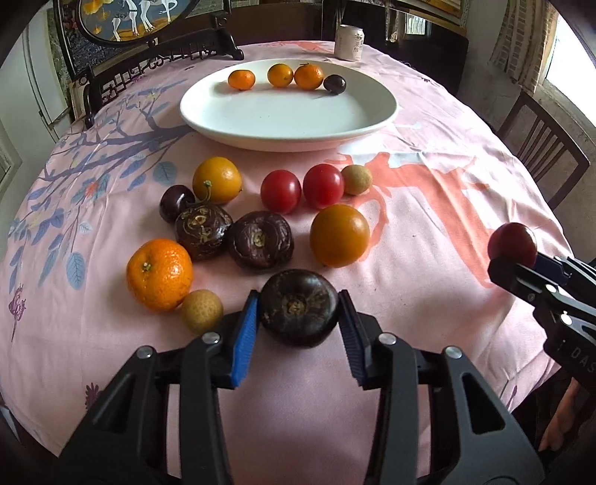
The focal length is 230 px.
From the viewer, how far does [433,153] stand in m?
0.214

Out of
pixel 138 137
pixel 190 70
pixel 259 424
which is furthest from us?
pixel 190 70

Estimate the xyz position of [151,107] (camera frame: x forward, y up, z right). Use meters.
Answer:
(0.273, 0.210, -0.240)

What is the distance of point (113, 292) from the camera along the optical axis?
0.408 feet

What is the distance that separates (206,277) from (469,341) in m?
0.182

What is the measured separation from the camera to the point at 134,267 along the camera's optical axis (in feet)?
0.342

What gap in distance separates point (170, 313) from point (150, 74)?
0.616 m

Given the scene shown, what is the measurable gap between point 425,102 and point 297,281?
374 mm

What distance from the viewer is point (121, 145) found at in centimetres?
22.2

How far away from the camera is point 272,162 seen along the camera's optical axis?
193mm

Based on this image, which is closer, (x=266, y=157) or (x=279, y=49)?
(x=266, y=157)

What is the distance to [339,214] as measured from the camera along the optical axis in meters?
0.125

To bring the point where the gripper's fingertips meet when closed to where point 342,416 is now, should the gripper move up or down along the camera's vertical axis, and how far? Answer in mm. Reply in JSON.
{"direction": "down", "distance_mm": 62}

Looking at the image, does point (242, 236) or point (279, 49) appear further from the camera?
point (279, 49)

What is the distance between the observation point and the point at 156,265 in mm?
107

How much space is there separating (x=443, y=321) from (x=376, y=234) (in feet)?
0.258

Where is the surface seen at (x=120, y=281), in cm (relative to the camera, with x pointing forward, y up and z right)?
(13.0, -3.3, -13.2)

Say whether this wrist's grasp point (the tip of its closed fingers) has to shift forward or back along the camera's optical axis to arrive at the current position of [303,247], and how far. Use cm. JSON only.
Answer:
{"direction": "forward", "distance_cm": 2.0}

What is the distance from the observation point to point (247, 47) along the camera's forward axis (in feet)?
1.562

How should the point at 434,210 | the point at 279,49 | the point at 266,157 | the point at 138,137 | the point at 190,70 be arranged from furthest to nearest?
the point at 279,49, the point at 190,70, the point at 138,137, the point at 266,157, the point at 434,210

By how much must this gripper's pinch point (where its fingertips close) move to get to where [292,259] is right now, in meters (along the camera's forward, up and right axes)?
(0.015, 0.020, -0.003)

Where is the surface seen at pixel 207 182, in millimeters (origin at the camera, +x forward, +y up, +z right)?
(146, 37, -62)

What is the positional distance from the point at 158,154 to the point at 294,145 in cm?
15.4

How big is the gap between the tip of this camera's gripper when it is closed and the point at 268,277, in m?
0.022

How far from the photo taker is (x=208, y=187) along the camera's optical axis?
148 mm

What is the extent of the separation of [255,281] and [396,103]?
23.4cm

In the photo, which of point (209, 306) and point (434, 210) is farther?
point (434, 210)
